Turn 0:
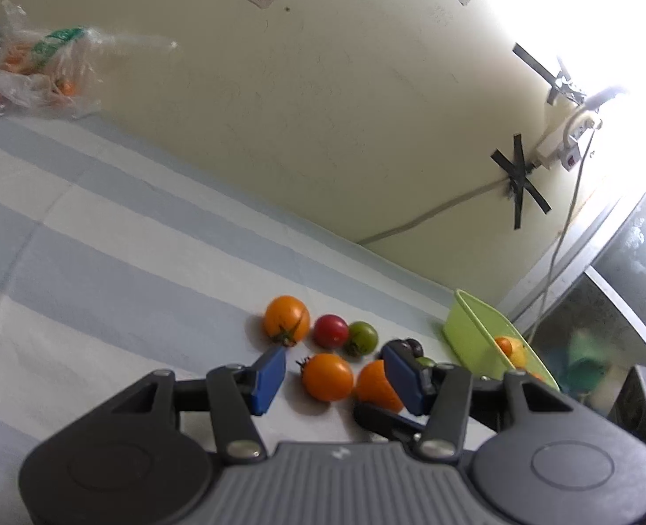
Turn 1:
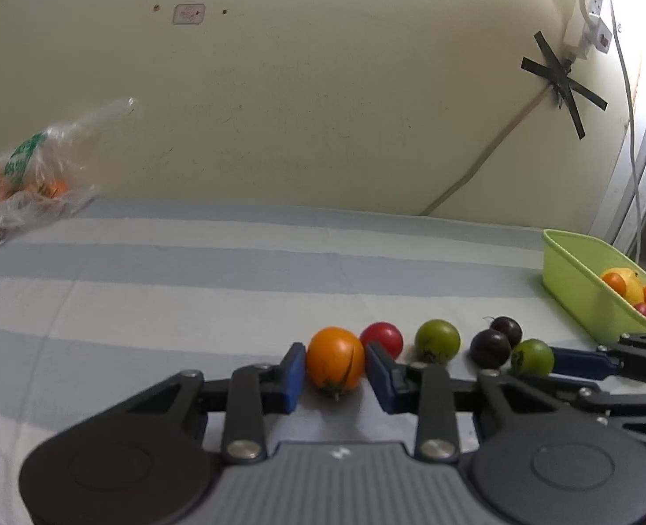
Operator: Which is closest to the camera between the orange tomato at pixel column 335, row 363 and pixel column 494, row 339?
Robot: The orange tomato at pixel column 335, row 363
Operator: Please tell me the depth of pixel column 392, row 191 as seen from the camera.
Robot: About 414 mm
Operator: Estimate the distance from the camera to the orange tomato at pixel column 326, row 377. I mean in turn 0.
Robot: About 181 mm
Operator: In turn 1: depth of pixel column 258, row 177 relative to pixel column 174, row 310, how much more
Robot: About 178 mm
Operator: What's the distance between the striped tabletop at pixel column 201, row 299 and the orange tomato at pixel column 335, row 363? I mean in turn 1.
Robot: About 111 mm
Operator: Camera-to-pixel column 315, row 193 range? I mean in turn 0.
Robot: About 454 mm
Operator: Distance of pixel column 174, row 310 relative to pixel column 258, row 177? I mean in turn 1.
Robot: About 221 mm
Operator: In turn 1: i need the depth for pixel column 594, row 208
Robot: About 498 mm
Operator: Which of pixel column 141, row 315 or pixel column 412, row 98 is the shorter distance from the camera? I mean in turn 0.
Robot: Pixel column 141, row 315
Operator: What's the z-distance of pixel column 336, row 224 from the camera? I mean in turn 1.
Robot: About 351 mm
